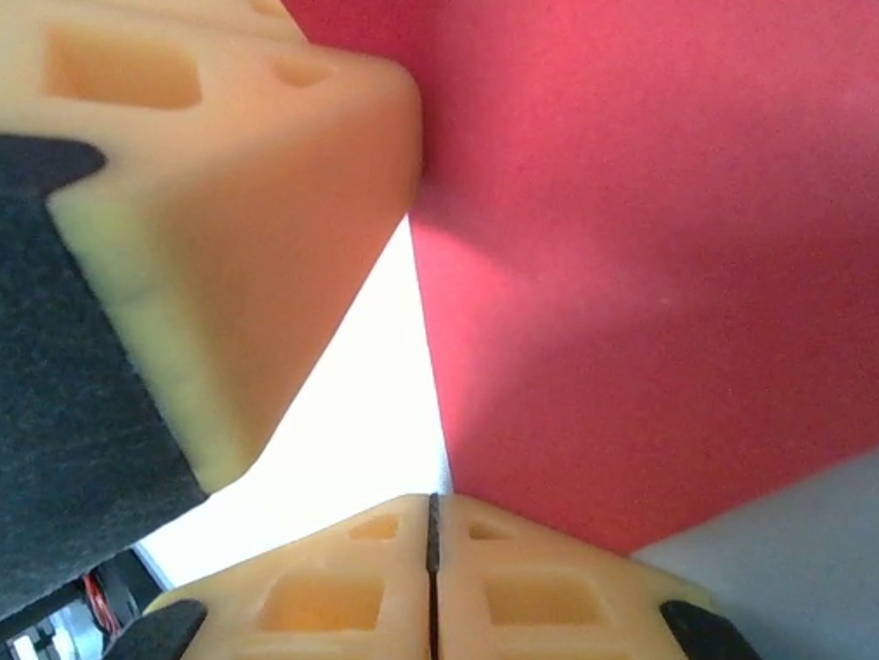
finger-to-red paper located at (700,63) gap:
6.9 centimeters
